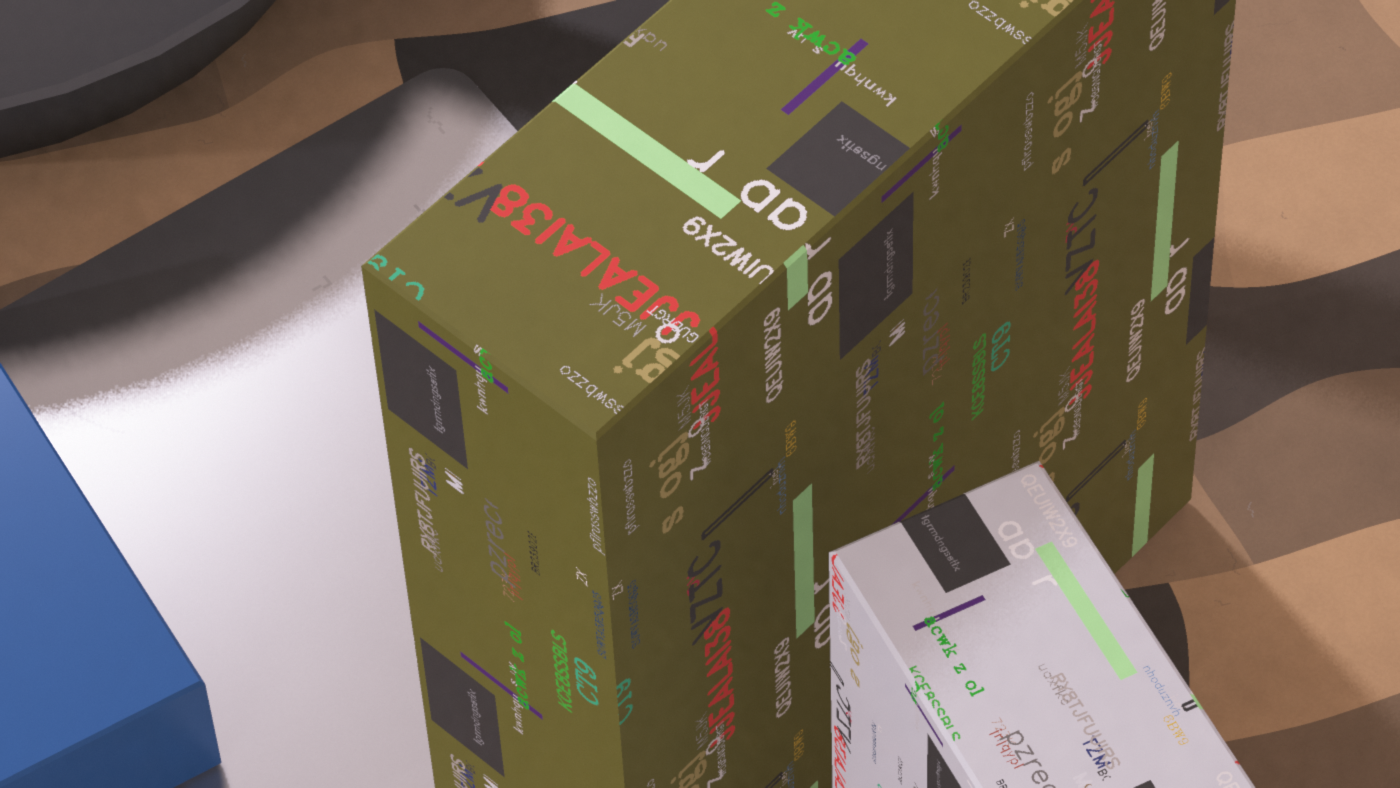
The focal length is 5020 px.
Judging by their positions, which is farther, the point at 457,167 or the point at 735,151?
the point at 457,167

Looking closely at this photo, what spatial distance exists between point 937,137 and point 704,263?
0.156 feet

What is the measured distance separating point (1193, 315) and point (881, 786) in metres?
0.16

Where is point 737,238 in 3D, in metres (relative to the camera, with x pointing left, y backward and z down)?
(-0.006, -0.828, -0.026)

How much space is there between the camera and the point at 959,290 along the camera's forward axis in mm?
885

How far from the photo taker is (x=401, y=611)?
1030 mm

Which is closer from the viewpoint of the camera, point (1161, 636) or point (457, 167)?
point (1161, 636)

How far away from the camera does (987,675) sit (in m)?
0.81

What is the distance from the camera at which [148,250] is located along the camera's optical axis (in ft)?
3.56

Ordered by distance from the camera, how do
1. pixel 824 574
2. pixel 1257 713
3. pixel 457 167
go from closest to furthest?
1. pixel 824 574
2. pixel 1257 713
3. pixel 457 167

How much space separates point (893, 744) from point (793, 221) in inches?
3.49

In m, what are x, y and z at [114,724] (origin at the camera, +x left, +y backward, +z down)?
(0.114, -0.979, 0.064)

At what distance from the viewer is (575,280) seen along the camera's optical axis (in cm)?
82.4

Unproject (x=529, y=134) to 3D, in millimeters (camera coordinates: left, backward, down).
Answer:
(29, -841, -43)

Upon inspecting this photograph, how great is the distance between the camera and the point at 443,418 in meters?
0.84

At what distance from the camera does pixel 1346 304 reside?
1068mm

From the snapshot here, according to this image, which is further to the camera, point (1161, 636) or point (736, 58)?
point (1161, 636)

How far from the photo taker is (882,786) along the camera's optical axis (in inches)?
33.61

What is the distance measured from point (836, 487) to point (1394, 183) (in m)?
0.24

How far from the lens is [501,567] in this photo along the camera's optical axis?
869mm

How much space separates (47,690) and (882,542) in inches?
8.92

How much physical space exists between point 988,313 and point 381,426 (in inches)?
7.77

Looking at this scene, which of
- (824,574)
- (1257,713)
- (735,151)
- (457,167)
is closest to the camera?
(735,151)
